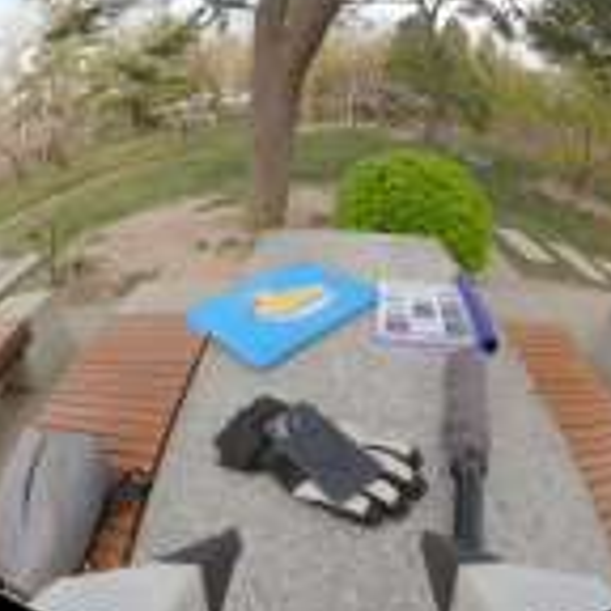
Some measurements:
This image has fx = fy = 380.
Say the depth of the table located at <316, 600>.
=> about 28.0 cm
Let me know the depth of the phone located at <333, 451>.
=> about 41.2 cm
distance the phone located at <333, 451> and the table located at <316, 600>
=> about 17.7 cm
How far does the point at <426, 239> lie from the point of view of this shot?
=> about 121.1 cm
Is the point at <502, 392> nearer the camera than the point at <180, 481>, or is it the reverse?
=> the point at <180, 481>
